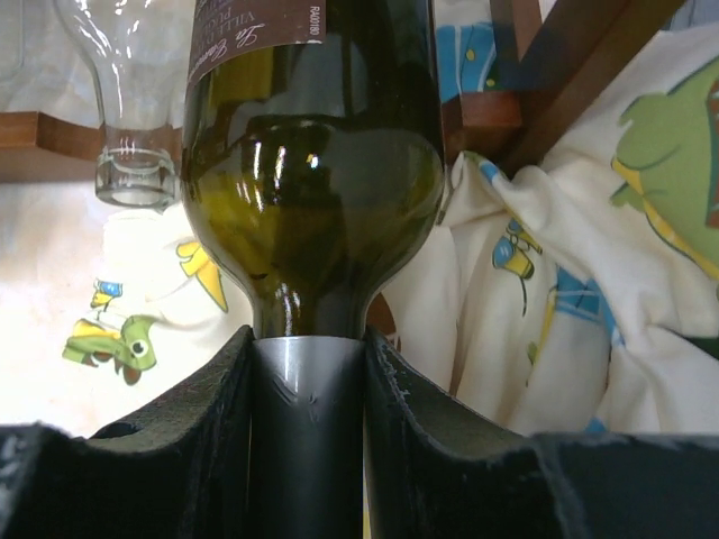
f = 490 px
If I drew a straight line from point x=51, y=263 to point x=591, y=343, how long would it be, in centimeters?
Straight line: 21.9 cm.
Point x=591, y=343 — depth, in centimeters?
Roughly 14.6 cm.
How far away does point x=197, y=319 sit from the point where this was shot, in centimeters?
Depth: 17.2 cm.
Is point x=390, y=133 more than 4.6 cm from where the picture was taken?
yep
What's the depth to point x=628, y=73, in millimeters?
Somewhere near 172 mm.
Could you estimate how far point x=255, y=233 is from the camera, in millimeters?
About 109 mm.
